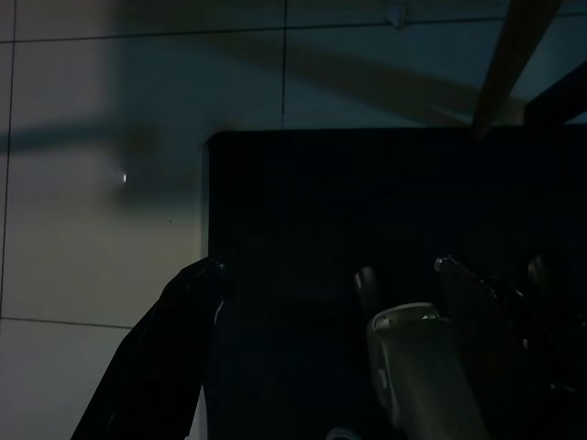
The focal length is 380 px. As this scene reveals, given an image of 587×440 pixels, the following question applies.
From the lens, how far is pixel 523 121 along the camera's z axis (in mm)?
631

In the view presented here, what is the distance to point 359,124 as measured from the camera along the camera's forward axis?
26.52 inches

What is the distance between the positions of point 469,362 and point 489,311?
0.017 metres

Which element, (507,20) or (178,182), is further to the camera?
(178,182)

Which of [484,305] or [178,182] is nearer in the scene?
[484,305]

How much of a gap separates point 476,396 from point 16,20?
43.57 inches

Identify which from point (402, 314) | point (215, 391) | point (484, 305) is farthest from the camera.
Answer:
point (215, 391)

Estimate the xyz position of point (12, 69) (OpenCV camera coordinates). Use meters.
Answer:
(-0.636, -0.329, 0.818)

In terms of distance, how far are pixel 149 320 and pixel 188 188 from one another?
65.7 cm

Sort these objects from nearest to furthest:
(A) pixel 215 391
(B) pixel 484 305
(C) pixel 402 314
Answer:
1. (B) pixel 484 305
2. (C) pixel 402 314
3. (A) pixel 215 391

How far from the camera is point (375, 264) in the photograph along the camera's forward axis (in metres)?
0.651

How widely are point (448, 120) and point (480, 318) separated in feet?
2.088

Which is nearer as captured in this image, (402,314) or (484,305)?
(484,305)

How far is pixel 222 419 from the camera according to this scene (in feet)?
2.188

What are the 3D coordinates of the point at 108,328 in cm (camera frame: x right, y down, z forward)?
(-36.5, 21.5, 70.7)

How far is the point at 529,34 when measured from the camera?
38.0cm

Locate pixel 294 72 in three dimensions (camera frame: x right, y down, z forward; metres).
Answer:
(-0.006, -0.274, 0.701)

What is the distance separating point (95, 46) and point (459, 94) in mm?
756

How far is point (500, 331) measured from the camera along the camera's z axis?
77mm

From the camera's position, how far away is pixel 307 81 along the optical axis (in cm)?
69.6

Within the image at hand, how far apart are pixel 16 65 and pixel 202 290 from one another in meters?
1.006

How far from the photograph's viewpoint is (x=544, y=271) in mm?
611

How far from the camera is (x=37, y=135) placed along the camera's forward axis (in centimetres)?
79.8
